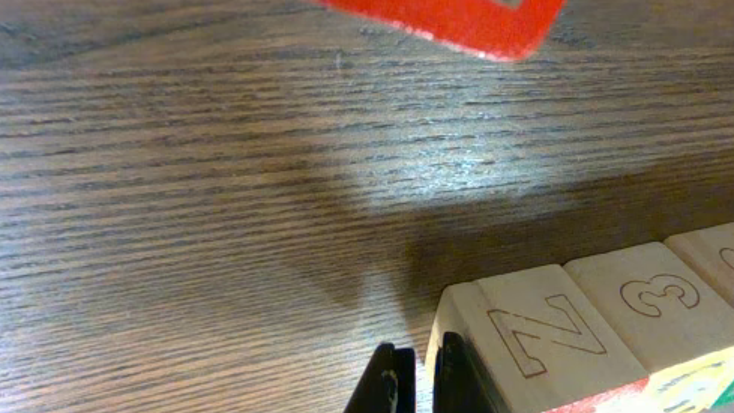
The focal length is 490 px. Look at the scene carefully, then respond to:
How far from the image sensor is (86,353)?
8.5 cm

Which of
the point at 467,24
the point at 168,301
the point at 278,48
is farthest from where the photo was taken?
the point at 168,301

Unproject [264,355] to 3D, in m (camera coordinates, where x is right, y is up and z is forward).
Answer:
(-0.020, -0.029, 0.099)

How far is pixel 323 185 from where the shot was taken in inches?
3.04

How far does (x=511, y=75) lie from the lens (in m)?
0.074

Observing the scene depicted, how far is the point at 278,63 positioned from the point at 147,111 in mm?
17

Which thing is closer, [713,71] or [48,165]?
[48,165]

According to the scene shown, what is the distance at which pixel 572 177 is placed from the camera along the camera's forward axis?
0.303 ft

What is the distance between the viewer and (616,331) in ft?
0.307

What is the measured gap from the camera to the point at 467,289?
10.0cm

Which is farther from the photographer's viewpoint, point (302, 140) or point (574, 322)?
point (574, 322)

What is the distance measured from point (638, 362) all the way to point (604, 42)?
0.190ft

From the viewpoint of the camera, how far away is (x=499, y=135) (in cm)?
8.1

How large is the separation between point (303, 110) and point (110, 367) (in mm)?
59

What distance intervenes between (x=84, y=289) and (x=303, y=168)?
0.038 m

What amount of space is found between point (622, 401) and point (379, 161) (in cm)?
6.4

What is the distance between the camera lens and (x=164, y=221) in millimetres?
73

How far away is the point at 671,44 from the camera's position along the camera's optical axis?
7.9 cm

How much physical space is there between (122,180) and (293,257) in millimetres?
29

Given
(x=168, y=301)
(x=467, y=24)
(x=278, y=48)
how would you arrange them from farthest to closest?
(x=168, y=301)
(x=278, y=48)
(x=467, y=24)

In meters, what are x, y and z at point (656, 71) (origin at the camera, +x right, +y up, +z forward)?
(0.051, 0.024, 0.081)

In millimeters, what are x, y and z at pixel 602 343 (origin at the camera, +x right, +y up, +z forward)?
(45, -26, 90)

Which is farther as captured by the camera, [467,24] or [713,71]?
[713,71]
